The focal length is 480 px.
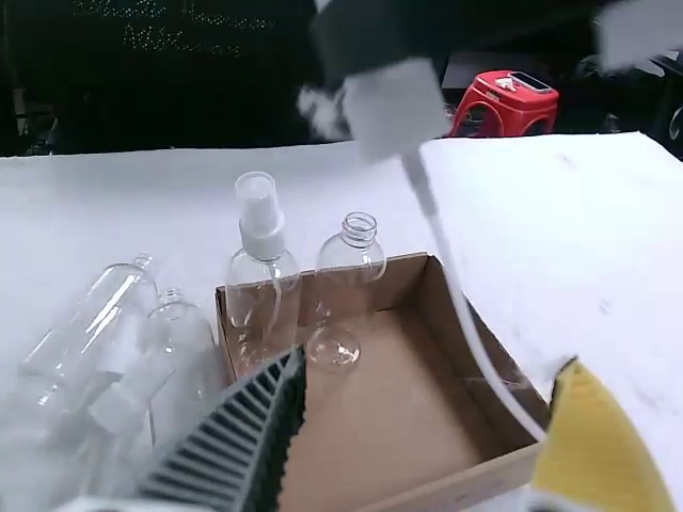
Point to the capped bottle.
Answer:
(259, 288)

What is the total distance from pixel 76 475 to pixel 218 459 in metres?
0.20

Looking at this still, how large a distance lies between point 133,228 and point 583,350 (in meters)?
0.32

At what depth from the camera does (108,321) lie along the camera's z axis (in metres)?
0.28

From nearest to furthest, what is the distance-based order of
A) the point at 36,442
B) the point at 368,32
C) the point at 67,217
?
the point at 368,32
the point at 36,442
the point at 67,217

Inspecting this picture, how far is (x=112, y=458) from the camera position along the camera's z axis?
239 millimetres

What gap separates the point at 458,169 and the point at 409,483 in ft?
0.93

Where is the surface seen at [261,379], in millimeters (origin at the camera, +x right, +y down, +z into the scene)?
(-16, 27, 104)

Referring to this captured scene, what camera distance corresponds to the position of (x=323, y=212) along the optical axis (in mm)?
375

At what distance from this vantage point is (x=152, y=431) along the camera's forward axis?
25.0 cm

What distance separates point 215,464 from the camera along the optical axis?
0.268ft

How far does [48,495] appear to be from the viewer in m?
0.22

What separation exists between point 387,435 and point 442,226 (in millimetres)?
179

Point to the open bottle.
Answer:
(352,272)

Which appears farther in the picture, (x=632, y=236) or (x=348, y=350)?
(x=632, y=236)

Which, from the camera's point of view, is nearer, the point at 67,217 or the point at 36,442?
the point at 36,442

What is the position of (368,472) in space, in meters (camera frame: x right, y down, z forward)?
(0.018, 0.117, 0.259)

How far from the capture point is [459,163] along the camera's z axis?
45.0 cm

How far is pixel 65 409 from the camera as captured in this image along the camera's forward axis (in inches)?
9.83
